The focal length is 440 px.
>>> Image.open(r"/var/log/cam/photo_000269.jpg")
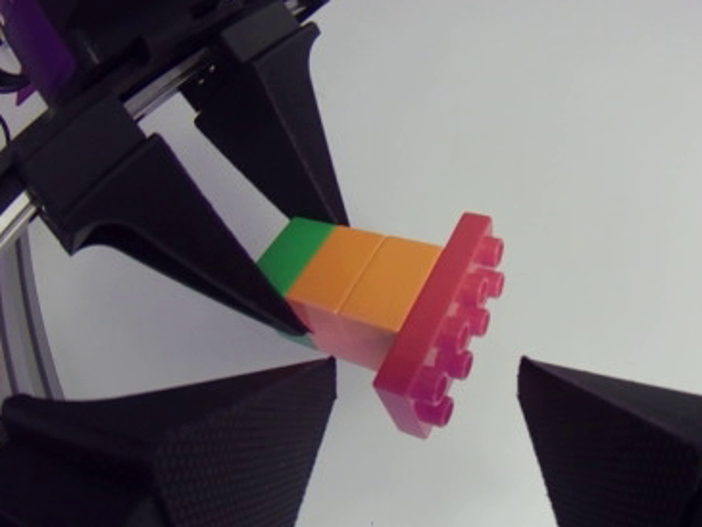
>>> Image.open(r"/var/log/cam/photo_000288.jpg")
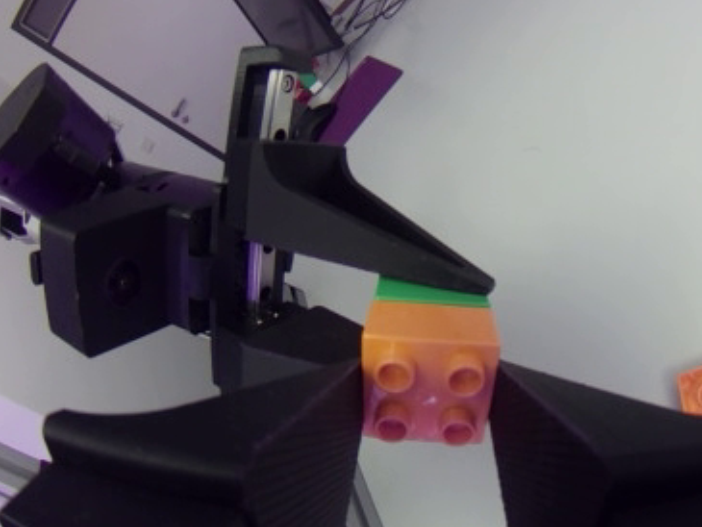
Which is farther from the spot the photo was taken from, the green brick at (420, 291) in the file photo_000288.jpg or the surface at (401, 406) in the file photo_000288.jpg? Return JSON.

{"answer": "green brick at (420, 291) in the file photo_000288.jpg"}

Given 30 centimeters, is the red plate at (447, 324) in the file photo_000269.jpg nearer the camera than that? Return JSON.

{"answer": true}

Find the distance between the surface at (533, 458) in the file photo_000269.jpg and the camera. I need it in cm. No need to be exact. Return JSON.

{"answer_cm": 21}

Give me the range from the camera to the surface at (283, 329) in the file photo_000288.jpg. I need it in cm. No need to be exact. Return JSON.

{"answer_cm": 16}

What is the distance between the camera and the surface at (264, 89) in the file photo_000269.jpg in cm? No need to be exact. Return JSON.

{"answer_cm": 12}

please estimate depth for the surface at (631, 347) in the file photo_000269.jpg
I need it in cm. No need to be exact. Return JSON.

{"answer_cm": 23}

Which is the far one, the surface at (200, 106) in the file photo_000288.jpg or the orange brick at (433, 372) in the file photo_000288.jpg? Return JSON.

{"answer": "surface at (200, 106) in the file photo_000288.jpg"}

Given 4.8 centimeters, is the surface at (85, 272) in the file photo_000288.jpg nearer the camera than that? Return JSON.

{"answer": false}

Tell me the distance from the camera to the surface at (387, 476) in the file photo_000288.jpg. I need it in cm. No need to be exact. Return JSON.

{"answer_cm": 34}

